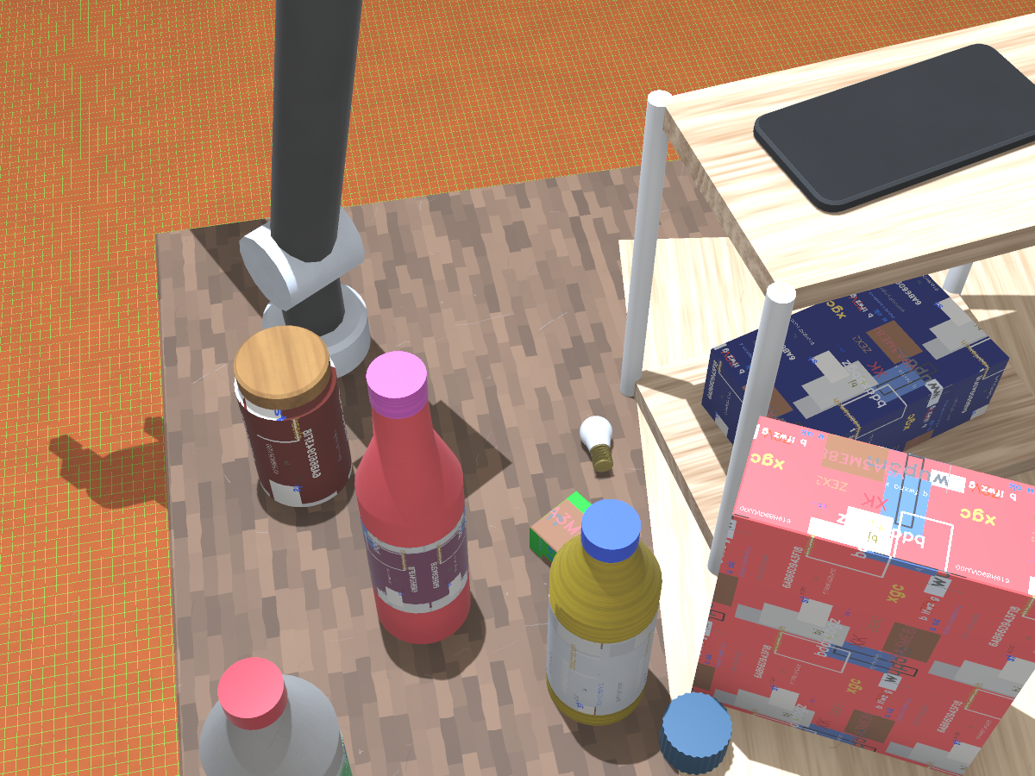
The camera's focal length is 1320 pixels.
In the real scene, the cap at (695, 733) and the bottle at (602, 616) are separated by 120 millimeters, point to point.
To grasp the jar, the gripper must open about 61 millimeters.
